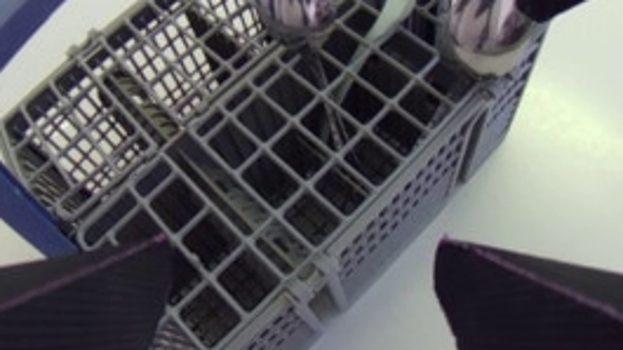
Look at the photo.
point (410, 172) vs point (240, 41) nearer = Point (410, 172)
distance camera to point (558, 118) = 30.8 centimetres
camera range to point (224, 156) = 19.4 centimetres
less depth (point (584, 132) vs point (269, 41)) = Point (269, 41)
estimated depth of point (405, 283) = 28.1 centimetres
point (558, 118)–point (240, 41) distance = 20.9 centimetres
